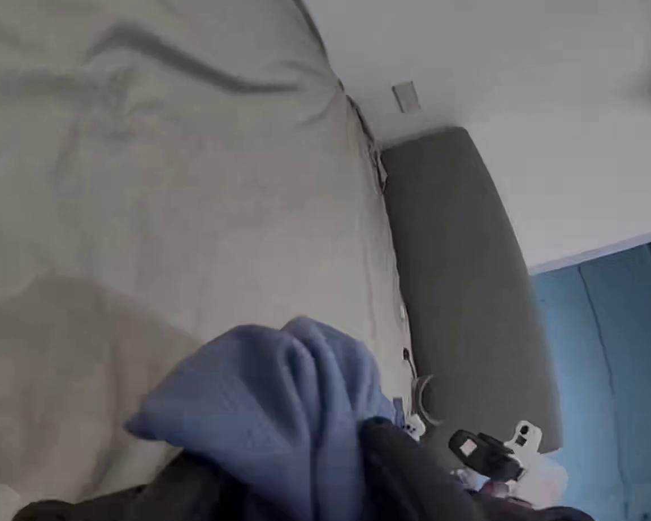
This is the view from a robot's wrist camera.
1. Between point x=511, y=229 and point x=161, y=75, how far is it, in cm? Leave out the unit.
133.9
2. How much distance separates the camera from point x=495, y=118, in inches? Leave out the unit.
55.3
